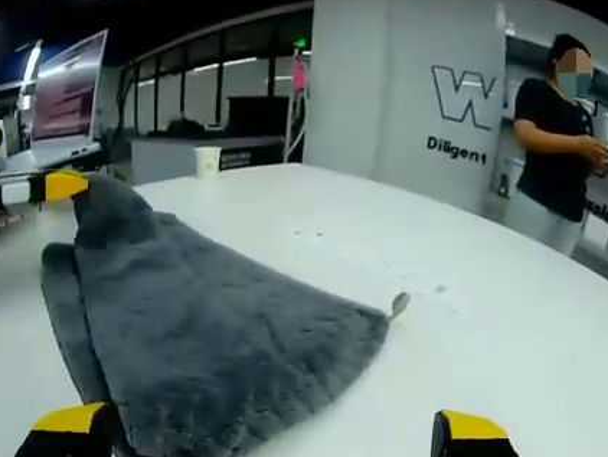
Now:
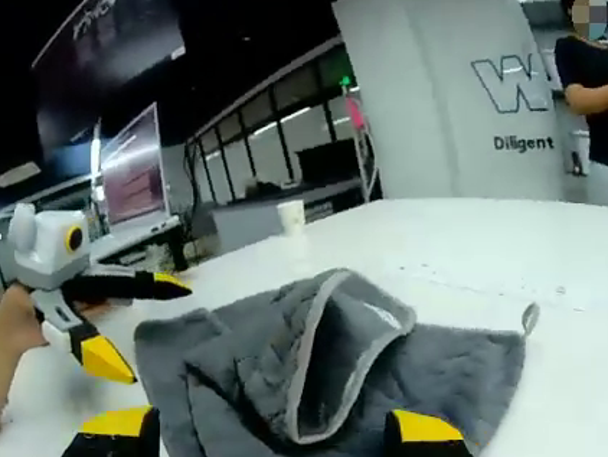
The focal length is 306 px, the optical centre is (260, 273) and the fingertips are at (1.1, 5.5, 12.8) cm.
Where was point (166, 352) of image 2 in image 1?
[71, 277]
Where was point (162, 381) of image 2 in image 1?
[65, 305]
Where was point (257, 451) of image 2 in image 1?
[145, 366]
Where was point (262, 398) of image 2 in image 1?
[155, 322]
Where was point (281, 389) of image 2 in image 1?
[171, 316]
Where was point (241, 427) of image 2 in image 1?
[132, 346]
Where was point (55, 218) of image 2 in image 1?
out of view
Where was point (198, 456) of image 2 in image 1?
[94, 370]
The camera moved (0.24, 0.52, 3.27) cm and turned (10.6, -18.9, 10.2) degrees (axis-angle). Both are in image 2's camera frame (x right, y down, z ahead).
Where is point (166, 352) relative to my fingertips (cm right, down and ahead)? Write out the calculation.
Same point in image 1: (71, 277)
Lens distortion: too large to triangulate
Depth by eye ~ 31.7 cm
Right of the camera ~ -10.3 cm
Down from the camera ~ 8.6 cm
From the fingertips = (right, down, depth) - fingertips = (-10.3, 8.6, 31.7) - (1.1, 5.5, 12.8) = (-11.4, 3.1, 18.9) cm
Between the fingers? no
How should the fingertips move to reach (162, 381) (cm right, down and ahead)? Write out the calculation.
Same point in image 1: (65, 305)
Lens distortion: too large to triangulate
Depth by eye ~ 26.6 cm
Right of the camera ~ -9.3 cm
Down from the camera ~ 10.1 cm
From the fingertips = (right, down, depth) - fingertips = (-9.3, 10.1, 26.6) - (1.1, 5.5, 12.8) = (-10.4, 4.6, 13.8) cm
Between the fingers? no
